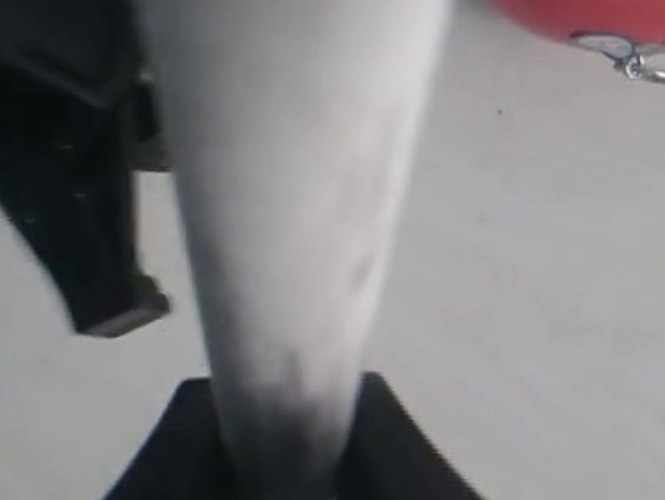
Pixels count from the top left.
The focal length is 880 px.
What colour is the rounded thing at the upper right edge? It is red.
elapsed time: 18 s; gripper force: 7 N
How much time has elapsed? The elapsed time is 18 s.
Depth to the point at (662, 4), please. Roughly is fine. 0.25 metres
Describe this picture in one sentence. A blurry close-up shows a pale, tapering cylindrical object between dark gripper parts, with a pale surface behind it and part of a red object in the top right corner.
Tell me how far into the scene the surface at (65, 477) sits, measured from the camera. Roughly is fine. 0.42 metres
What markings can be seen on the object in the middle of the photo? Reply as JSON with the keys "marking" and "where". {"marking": "dark smudges", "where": "mostly toward the lower end"}
